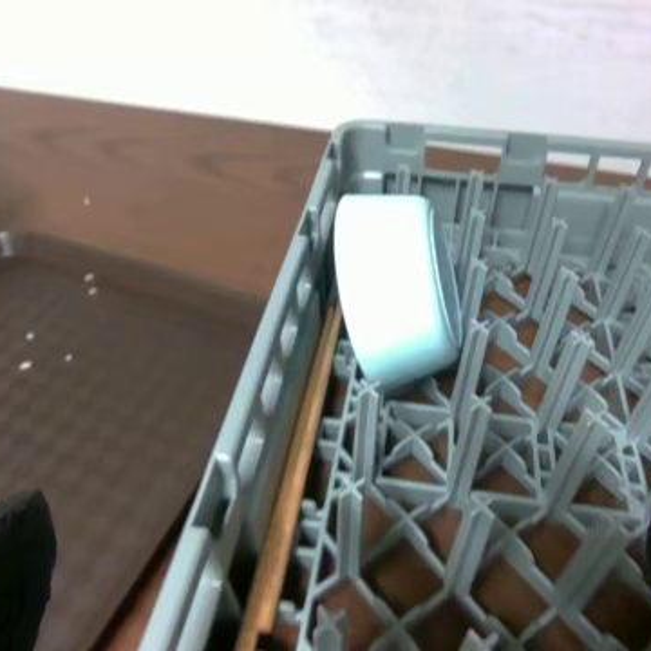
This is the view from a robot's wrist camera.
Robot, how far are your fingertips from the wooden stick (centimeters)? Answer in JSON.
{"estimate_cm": 20.7}
